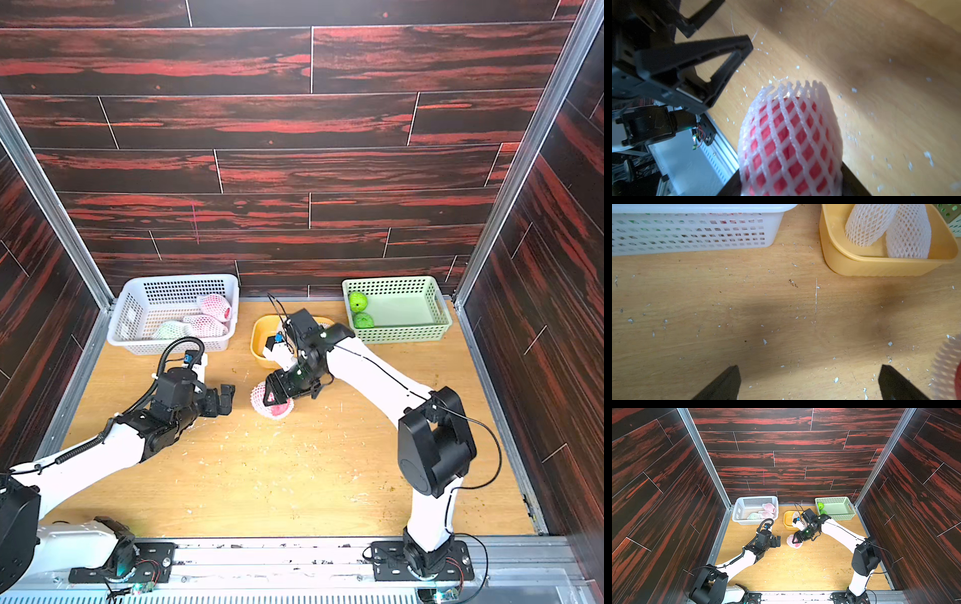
Does aligning the hand with the yellow tub @ (875,266) involve moving right? Reply YES or NO.
YES
Tell me the along-axis distance from the gripper's tips to the yellow tub @ (875,266). Tell me briefly.
Approximately 156 millimeters.
My hand camera: how far up or down to the yellow tub @ (875,266) from my aim? Tell me briefly.
16 millimeters up in the wrist view.
